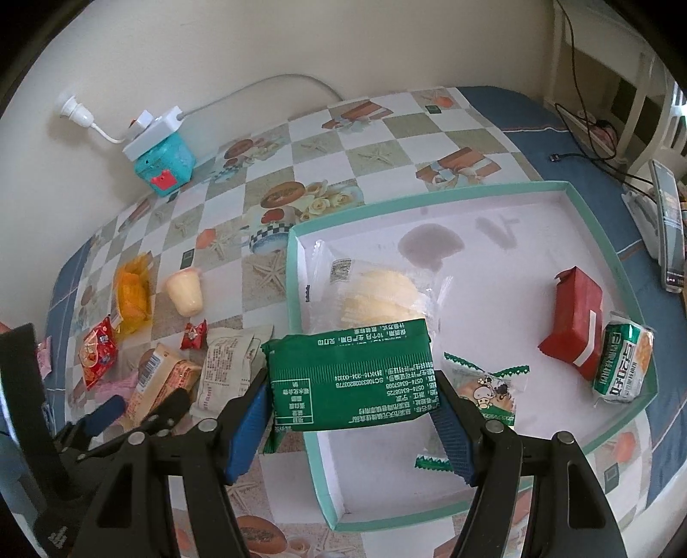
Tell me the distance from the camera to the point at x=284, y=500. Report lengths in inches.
6.1

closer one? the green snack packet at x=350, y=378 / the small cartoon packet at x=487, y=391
green snack packet

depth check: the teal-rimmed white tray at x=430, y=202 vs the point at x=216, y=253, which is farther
point at x=216, y=253

